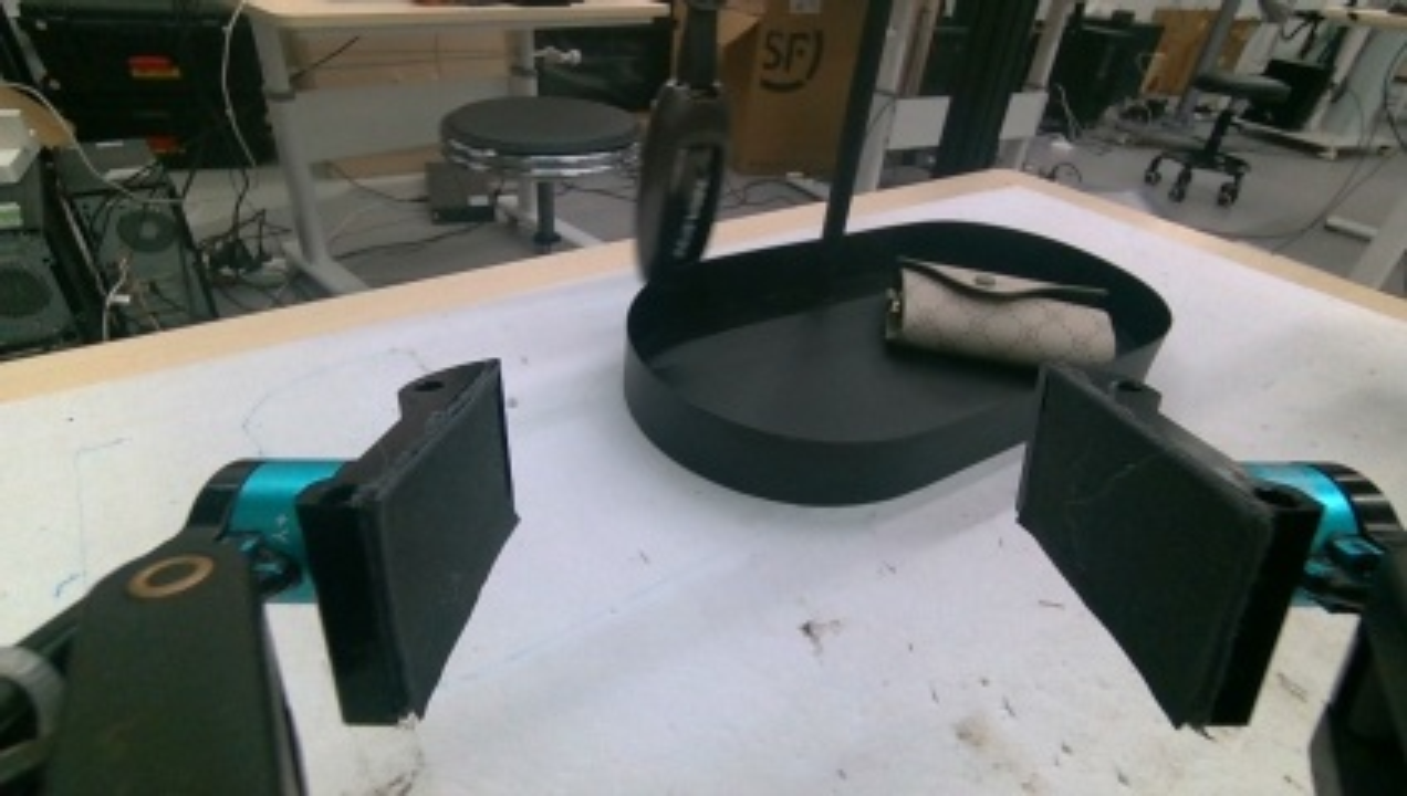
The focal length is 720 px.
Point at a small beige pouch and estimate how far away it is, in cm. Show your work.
Pixel: (970, 313)
Edge pixels: (893, 301), (1113, 336)
Apparent span = √((1113 − 893)² + (336 − 301)²) = 223 px
Real span ≈ 10.5 cm
Distance = focal length × real span / apparent span = 720 × 10.5 / 223 = 33.9 cm
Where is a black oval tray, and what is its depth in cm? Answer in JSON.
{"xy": [814, 416], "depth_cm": 31.2}
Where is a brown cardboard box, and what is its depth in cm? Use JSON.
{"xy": [788, 41], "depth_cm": 250.5}
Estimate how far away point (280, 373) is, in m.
0.305
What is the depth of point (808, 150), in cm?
278.0
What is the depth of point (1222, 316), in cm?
44.9
